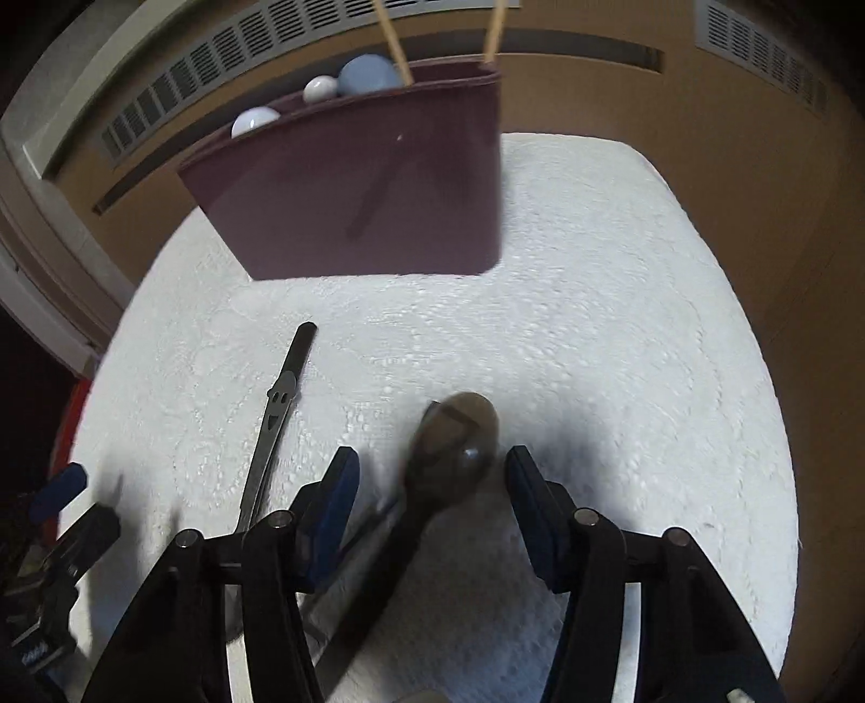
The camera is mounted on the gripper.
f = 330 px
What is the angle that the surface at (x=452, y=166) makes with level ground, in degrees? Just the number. 90
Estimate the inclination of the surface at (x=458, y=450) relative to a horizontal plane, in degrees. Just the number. 2
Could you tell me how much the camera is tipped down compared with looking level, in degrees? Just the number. 56
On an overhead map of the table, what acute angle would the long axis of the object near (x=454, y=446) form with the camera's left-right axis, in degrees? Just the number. 65
